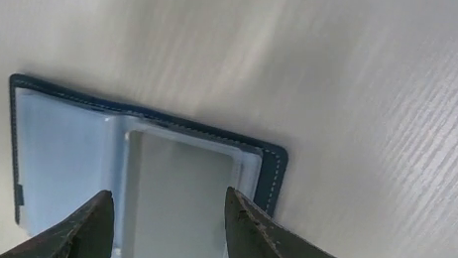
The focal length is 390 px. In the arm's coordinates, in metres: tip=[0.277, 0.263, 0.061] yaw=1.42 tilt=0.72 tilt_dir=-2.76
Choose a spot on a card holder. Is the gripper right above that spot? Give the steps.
Card holder: at (167, 167)
Spot straight below the gripper: (203, 168)
Error right in the picture ≈ -0.019 m
Error up in the picture ≈ -0.002 m
Picture right, in the arm's axes = (cos(yaw), sin(yaw)) = (cos(1.42), sin(1.42)) = (0.150, 0.989)
Picture up, in the arm's axes = (-sin(yaw), cos(yaw)) = (-0.989, 0.150)
Move = error right · picture right + error up · picture up = -0.019 · (0.150, 0.989) + (-0.002) · (-0.989, 0.150) = (-0.001, -0.019) m
New position = tip + move = (0.277, 0.263) + (-0.001, -0.019) = (0.276, 0.244) m
Distance to move = √((-0.001)² + (-0.019)²) = 0.019 m
Lined up (within 0.02 m)? 0.019 < 0.02, so yes
